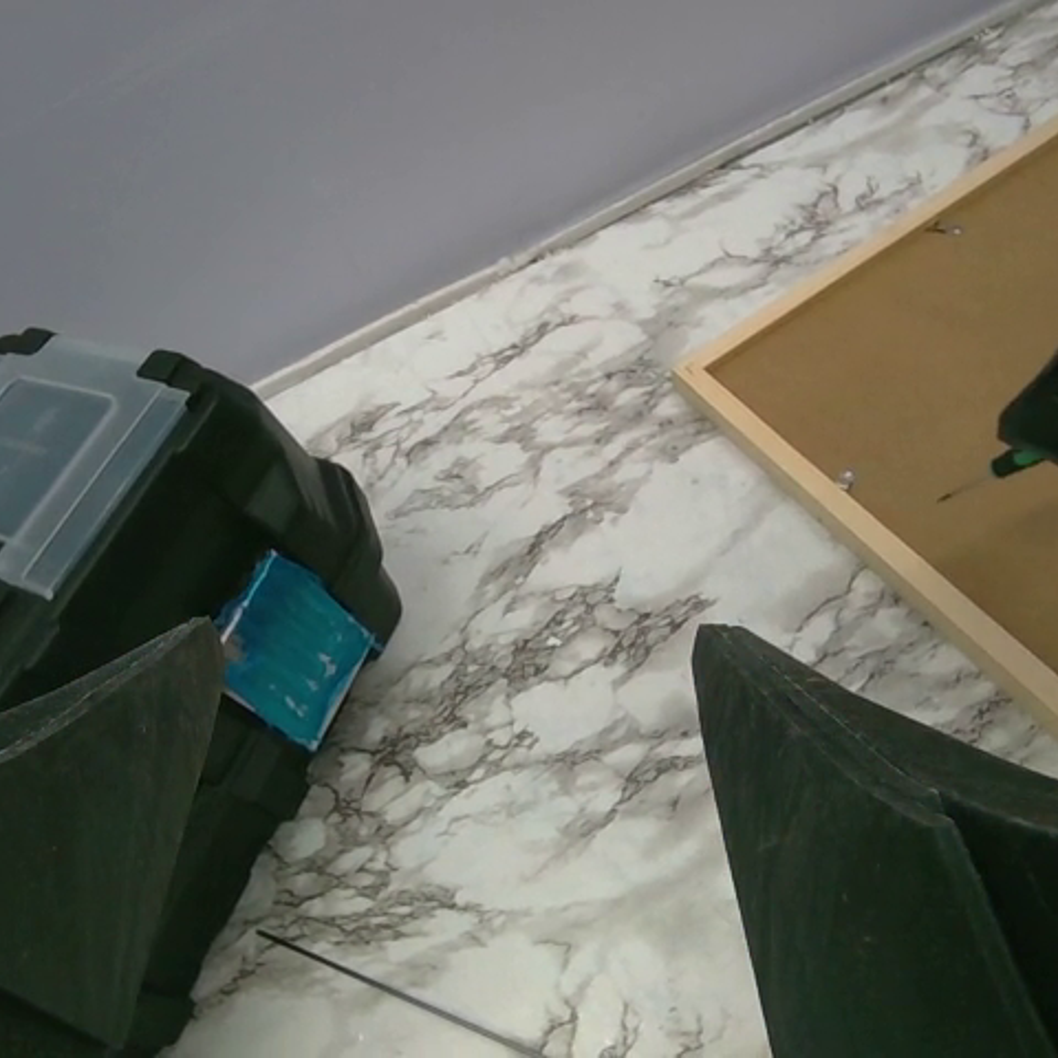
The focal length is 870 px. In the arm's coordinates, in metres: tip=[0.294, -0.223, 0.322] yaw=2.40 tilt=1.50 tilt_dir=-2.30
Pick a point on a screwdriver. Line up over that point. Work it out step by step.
Screwdriver: at (1015, 461)
Going straight down, the gripper lands at: (661, 959)
Gap right in the image ≈ 0.185 m
Gap up in the image ≈ 0.175 m
Image right, in the arm's axes = (cos(yaw), sin(yaw)) = (cos(2.40), sin(2.40)) = (-0.737, 0.675)
Image up, in the arm's axes = (-sin(yaw), cos(yaw)) = (-0.675, -0.737)
Move = gap right × image right + gap up × image up = 0.185 × (-0.737, 0.675) + 0.175 × (-0.675, -0.737) = (-0.254, -0.004) m
Goal = tip + move = (0.294, -0.223) + (-0.254, -0.004) = (0.040, -0.227) m
Distance to move = √((-0.254)² + (-0.004)²) = 0.254 m
Lined up to begin with (within 0.02 m)? 0.254 ≥ 0.02, so no
